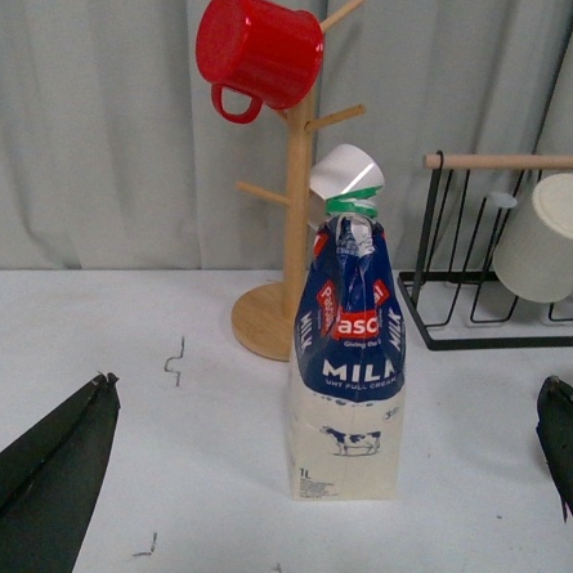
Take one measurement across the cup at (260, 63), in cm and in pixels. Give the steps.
Actual size ≈ 9.0 cm
Edge pixels: (196, 41), (313, 82)
Size in pixels = sqrt((313 - 196)^2 + (82 - 41)^2) = 124 px
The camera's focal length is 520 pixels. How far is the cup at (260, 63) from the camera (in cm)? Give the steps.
Distance = focal length * actual size / size in pixels = 520 * 9.0 / 124 = 37.7 cm
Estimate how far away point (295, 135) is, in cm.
42.9
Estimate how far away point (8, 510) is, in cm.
6.6
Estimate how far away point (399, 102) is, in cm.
50.1
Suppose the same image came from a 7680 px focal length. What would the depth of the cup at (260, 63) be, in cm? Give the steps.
Distance = focal length * actual size / size in pixels = 7680 * 9.0 / 124 = 557.4 cm
